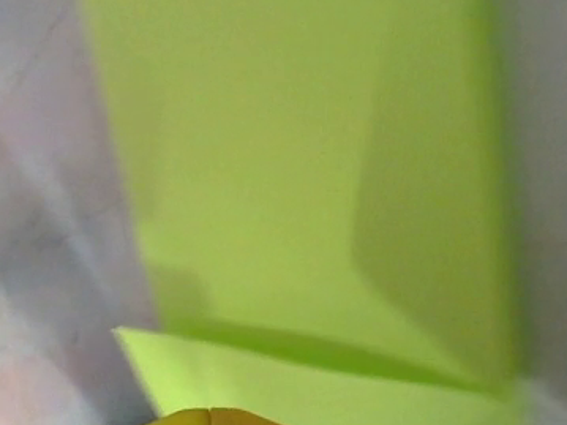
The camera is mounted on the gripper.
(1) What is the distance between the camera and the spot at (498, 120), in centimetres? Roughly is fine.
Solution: I'd estimate 9 cm.
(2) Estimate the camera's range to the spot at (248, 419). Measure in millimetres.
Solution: It's roughly 85 mm from the lens.
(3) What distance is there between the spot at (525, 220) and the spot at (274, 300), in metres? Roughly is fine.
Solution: Just about 0.06 m.
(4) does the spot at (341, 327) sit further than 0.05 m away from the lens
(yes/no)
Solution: yes
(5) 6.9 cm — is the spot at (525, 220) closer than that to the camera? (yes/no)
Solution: no
